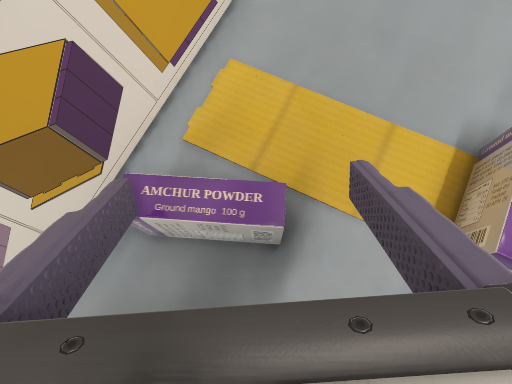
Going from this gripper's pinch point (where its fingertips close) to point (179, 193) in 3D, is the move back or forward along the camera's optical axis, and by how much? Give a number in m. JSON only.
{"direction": "forward", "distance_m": 0.030}

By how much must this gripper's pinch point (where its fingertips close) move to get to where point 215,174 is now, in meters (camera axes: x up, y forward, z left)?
(0.014, 0.112, 0.029)

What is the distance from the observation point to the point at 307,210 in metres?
0.308

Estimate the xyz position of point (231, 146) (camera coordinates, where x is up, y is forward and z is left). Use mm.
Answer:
(43, 326, 23)

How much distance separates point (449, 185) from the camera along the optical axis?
308 mm

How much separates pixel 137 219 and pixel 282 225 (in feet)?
0.327

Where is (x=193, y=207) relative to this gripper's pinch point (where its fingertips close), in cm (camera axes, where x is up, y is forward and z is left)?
(-1.3, 2.7, 3.4)

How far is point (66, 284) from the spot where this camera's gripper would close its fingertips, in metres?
0.106

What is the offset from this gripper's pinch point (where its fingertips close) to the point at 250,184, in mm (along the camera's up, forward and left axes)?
(3, 31, -5)

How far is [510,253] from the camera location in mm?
218

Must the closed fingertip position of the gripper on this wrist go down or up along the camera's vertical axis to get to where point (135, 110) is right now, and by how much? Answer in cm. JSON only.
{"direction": "up", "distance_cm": 7.2}

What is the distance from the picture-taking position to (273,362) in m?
0.063

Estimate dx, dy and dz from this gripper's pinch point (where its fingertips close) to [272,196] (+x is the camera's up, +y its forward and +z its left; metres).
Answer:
(-0.005, 0.028, -0.020)

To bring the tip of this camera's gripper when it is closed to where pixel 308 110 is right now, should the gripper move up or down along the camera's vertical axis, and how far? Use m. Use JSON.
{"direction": "up", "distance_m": 0.076}

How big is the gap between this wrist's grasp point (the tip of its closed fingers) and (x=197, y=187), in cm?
4.4

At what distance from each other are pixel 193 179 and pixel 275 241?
0.088 metres

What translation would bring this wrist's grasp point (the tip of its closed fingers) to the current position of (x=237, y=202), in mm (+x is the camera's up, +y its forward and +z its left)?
(-9, 27, 4)

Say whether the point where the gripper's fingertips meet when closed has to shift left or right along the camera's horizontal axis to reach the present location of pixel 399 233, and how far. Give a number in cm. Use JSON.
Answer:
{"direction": "right", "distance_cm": 6.5}

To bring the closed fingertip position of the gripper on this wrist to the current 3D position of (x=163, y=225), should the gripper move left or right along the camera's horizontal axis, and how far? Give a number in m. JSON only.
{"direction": "left", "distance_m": 0.059}

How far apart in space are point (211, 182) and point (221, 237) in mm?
63
